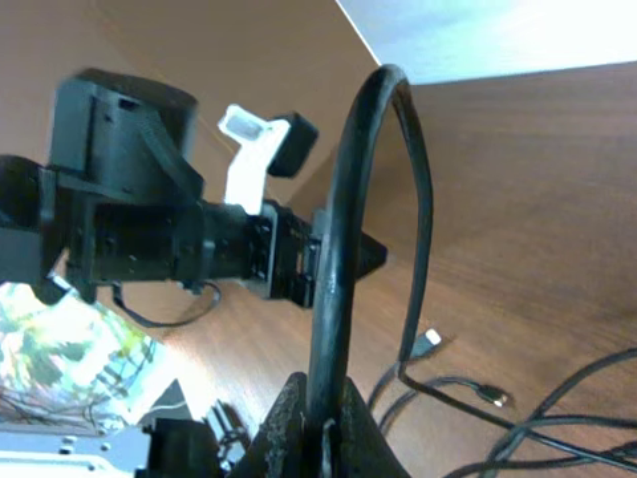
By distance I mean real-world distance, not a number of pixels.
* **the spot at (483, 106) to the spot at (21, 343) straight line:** 249.1 centimeters
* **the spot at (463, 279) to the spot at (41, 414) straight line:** 265.0 centimeters
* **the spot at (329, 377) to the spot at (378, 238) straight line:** 62.3 centimeters
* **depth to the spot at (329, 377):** 7.7 centimeters
